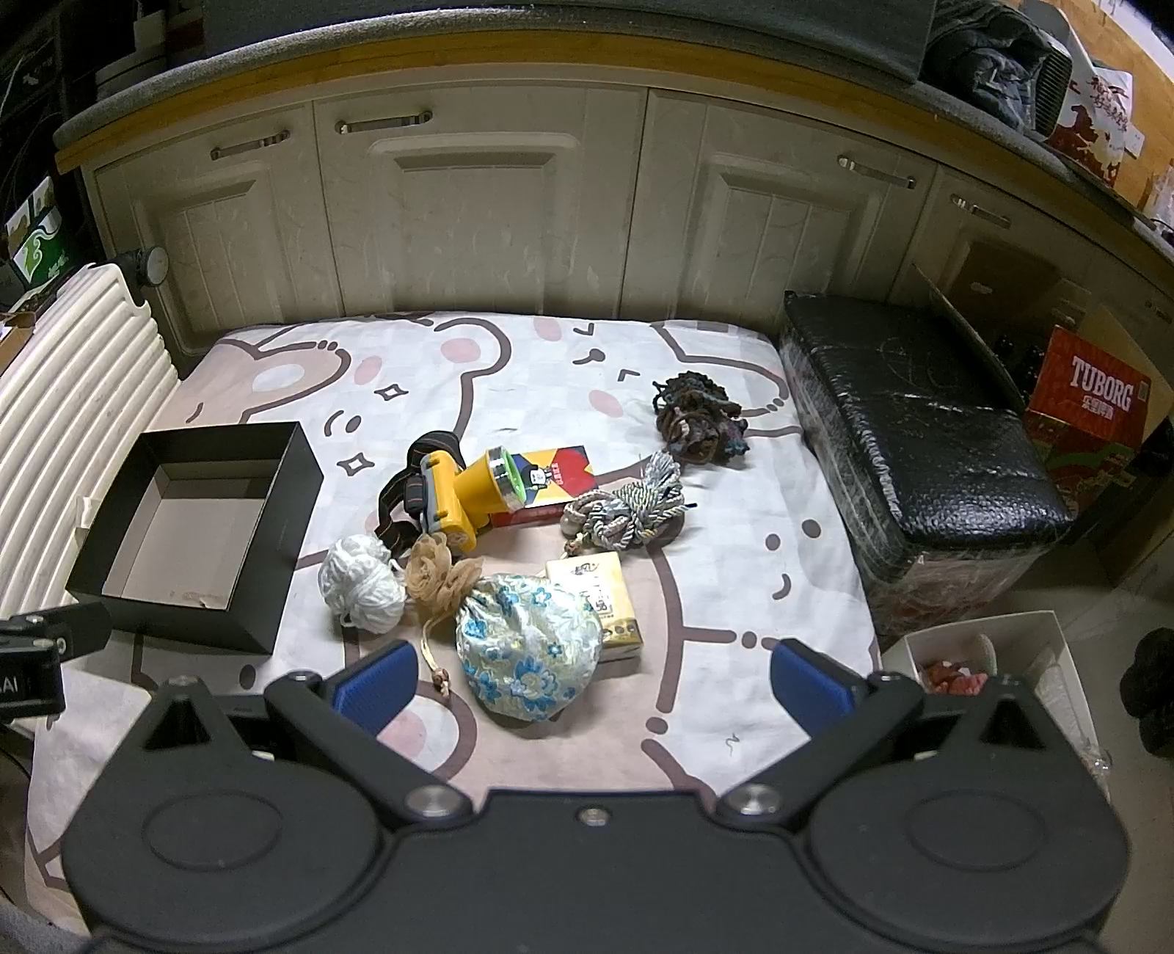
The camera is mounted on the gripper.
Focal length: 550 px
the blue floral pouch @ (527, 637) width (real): 3.7 inches
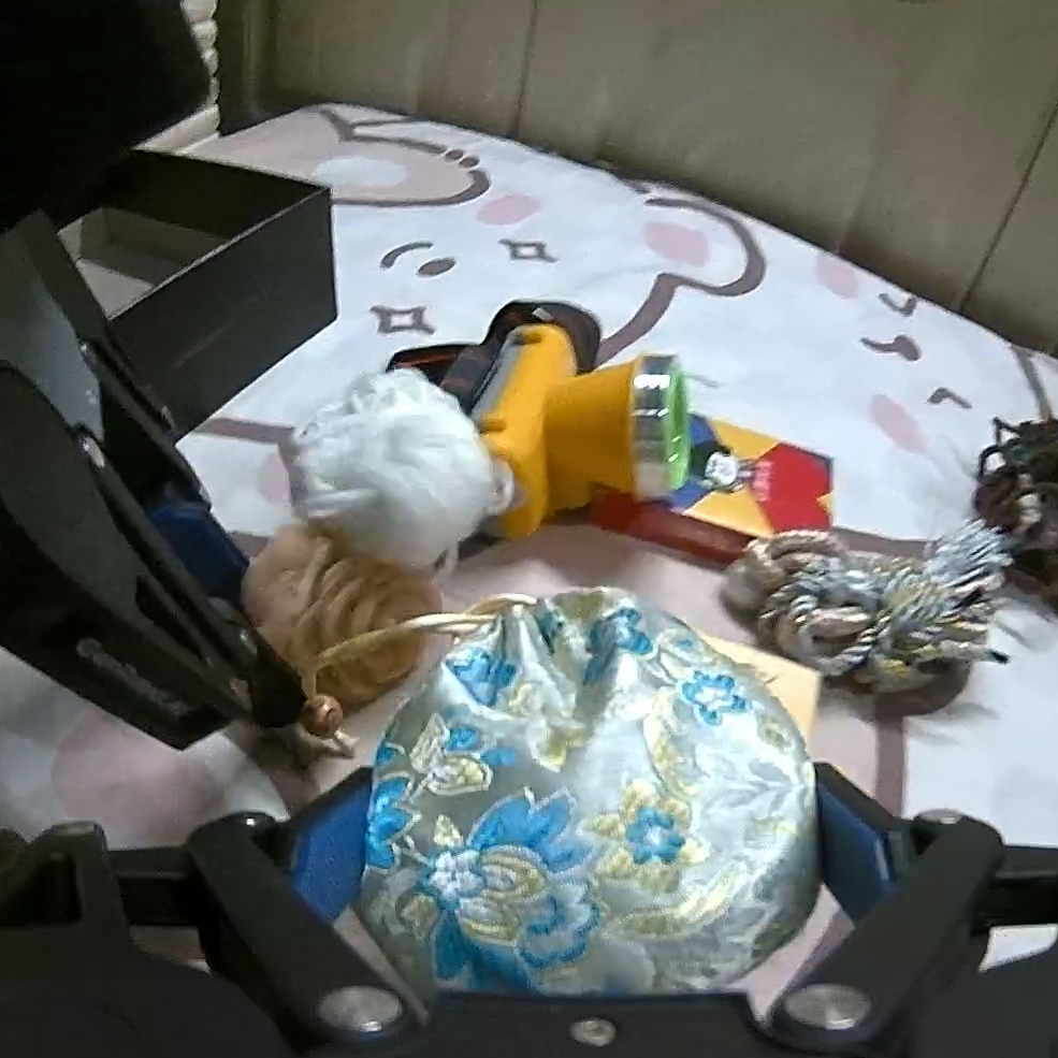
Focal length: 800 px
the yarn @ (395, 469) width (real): 2.0 inches
